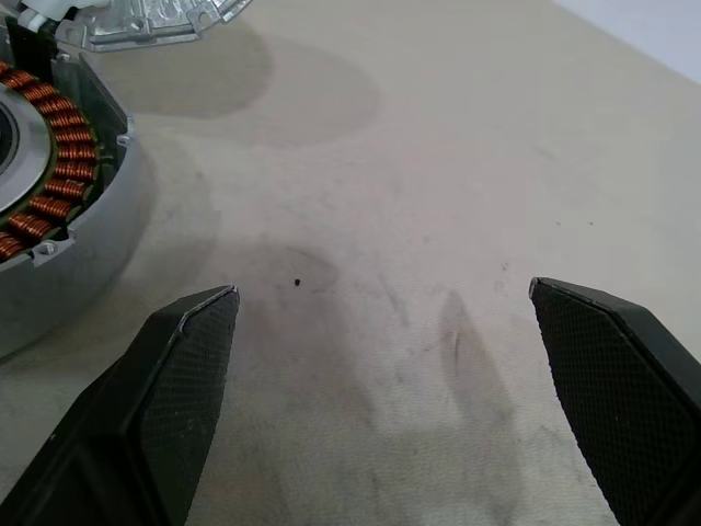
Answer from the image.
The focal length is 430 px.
What is the depth value of the spot at (163, 193)? [centimetres] Answer: Roughly 12.7 cm from the viewpoint.
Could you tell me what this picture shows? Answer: Two black gripper fingers reach over a smudged, pale surface, with a round grey metal part holding a ring of copper coils at the left edge.
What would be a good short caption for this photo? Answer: Gripper beside a copper-wound motor part
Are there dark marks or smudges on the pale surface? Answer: Yes, the surface has several dark specks and smudges.
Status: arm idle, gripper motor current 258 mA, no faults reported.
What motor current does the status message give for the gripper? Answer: 258 mA
By what amount is the spot at (404, 157) deeper than the spot at (105, 159)? [centimetres] Answer: By about 7.2 cm.
